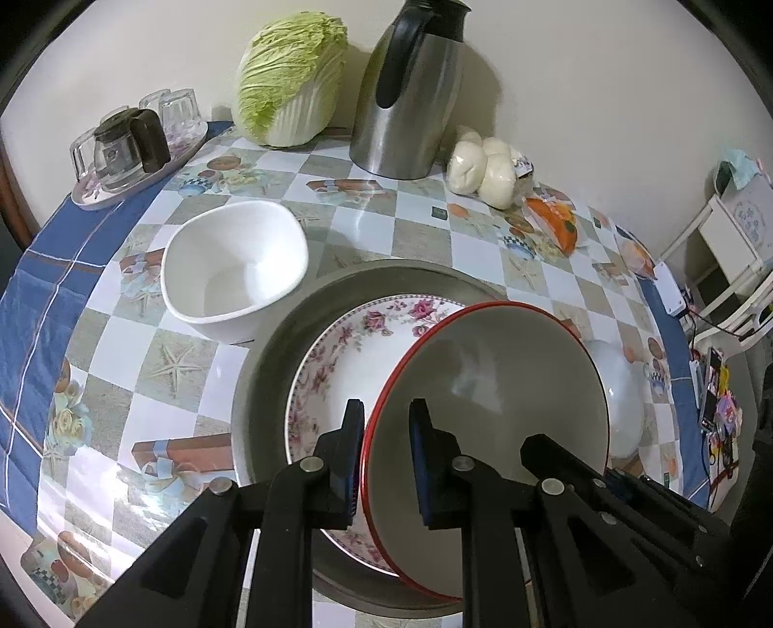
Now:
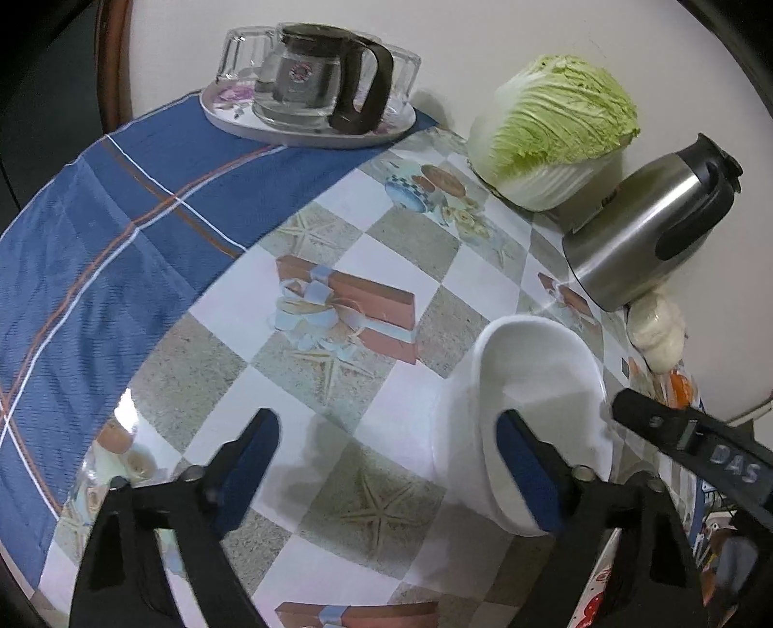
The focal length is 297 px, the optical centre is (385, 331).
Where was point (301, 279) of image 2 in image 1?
[131, 265]
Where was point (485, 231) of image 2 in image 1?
[254, 178]
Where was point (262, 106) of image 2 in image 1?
[105, 184]
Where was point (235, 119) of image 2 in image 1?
[95, 199]
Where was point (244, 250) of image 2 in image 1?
[105, 266]
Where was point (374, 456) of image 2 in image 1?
[168, 333]
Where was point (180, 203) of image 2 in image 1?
[74, 262]
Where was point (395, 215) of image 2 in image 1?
[184, 204]
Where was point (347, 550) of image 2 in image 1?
[160, 395]
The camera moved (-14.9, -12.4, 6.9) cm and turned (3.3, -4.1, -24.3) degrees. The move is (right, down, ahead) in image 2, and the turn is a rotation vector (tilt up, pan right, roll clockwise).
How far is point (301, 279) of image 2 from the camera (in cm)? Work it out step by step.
In image 1: (131, 265)
Lens distortion: too large to triangulate
Depth ≈ 17.3 cm
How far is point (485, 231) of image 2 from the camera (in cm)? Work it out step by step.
In image 1: (254, 178)
Lens distortion: too large to triangulate
Depth ≈ 26.1 cm
